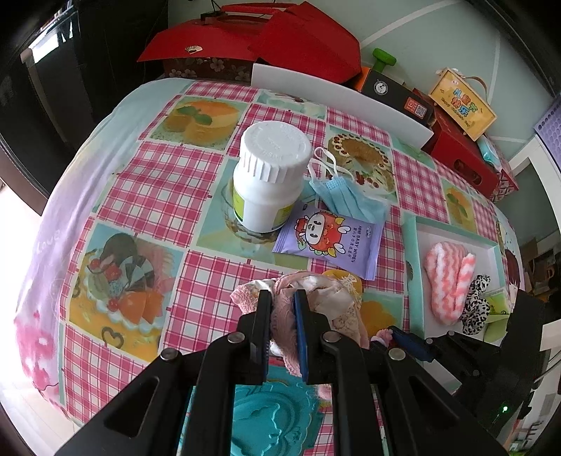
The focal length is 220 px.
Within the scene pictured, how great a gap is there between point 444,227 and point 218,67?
0.61 m

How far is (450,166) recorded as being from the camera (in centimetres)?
41.6

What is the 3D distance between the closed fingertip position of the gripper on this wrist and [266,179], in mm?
77

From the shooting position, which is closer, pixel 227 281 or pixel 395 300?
pixel 227 281

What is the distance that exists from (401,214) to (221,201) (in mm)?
238

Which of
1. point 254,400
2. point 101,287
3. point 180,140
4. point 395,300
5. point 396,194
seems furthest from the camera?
point 396,194

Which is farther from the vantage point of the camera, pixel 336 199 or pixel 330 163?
pixel 330 163

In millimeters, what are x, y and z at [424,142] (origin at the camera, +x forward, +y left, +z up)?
(368, -327, 224)

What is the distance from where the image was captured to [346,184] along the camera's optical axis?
0.24 meters

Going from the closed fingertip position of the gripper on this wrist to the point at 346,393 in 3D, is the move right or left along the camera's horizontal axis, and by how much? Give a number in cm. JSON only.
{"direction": "right", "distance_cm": 2.0}

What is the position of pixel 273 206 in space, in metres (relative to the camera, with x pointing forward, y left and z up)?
(0.165, 0.005, 0.027)

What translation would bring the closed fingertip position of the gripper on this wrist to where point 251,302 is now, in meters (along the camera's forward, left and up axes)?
(0.001, 0.018, -0.004)

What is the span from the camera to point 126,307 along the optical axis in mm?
160

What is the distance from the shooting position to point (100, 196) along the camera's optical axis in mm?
187

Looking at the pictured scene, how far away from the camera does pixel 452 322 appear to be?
0.19 m

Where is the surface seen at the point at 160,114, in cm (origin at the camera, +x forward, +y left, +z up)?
(25.2, 18.3, 19.6)

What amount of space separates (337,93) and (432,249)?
0.33 meters

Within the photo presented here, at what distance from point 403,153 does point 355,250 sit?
251 mm

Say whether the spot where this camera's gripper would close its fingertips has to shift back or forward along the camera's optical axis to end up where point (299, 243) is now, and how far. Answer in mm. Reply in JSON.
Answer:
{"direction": "forward", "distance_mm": 75}

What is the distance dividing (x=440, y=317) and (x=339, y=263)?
6.31 inches

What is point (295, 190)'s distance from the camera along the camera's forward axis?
162 millimetres

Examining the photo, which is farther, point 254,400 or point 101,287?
point 101,287

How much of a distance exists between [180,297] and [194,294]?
1.4cm

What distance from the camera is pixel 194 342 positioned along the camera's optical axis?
0.17 m

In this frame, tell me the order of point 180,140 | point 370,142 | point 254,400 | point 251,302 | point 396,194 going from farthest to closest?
point 370,142
point 396,194
point 180,140
point 251,302
point 254,400

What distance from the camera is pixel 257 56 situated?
308mm

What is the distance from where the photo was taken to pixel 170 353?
0.07m
